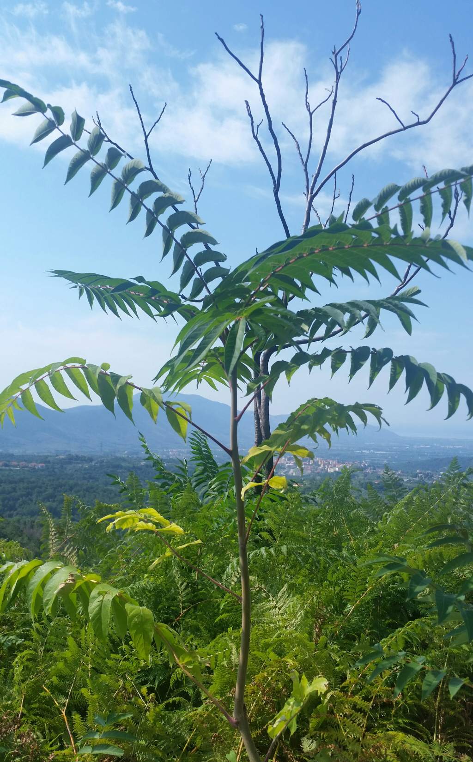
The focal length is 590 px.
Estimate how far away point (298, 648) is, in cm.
115.2
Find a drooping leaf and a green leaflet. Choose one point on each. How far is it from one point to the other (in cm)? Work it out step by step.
Drooping leaf: pixel (141, 629), depth ≈ 89.3 cm
Green leaflet: pixel (38, 585), depth ≈ 92.4 cm
Difference across the image ≈ 17.6 cm
Depth difference = 92.4 - 89.3 = 3.1 cm
Total distance = sqrt(difference across the image^2 + depth difference^2) = sqrt(17.6^2 + 3.1^2) = 17.9 cm
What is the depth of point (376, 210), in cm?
105.3
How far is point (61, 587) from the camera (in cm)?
87.9
